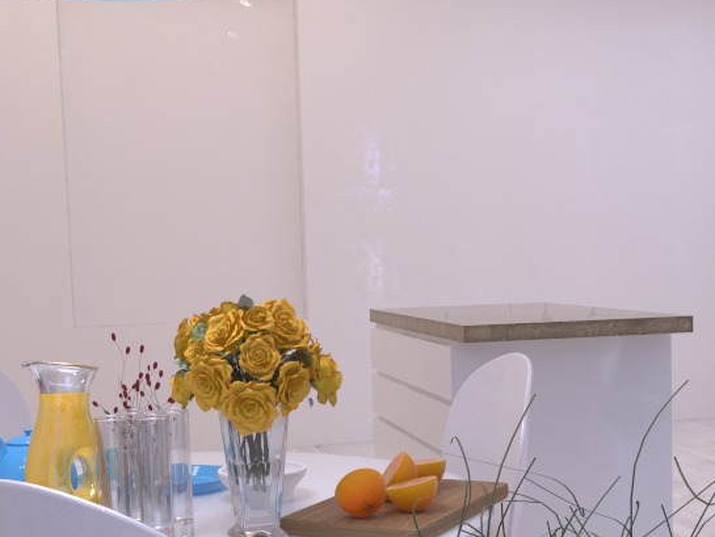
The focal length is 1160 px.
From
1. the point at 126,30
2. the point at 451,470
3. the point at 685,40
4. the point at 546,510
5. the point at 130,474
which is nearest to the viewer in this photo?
the point at 130,474

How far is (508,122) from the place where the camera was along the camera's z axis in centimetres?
661

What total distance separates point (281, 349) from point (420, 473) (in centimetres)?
32

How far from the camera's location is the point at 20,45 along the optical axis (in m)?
6.09

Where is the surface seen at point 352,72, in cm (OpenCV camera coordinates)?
(-2, -106, 643)

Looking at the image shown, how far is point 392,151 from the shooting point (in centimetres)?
648

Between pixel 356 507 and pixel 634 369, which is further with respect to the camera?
pixel 634 369

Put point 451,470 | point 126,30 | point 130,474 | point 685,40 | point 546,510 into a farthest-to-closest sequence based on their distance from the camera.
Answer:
point 685,40
point 126,30
point 546,510
point 451,470
point 130,474

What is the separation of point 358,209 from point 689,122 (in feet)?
6.75

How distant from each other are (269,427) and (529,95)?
17.4 ft

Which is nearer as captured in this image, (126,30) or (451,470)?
(451,470)

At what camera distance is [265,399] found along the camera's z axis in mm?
1571

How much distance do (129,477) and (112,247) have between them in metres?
4.82

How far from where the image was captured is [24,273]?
20.0ft

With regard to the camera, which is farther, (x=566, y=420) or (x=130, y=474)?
(x=566, y=420)

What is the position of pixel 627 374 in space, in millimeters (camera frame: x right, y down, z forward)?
(761, 298, 3228)

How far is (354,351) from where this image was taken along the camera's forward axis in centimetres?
644

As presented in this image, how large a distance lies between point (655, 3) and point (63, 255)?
3.62 metres

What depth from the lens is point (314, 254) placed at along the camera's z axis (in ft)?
21.0

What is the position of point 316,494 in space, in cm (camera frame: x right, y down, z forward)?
(-7, 38, 195)

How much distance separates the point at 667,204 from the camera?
6.81m

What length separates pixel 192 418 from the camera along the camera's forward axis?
20.5 ft

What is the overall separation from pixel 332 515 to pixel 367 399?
480cm
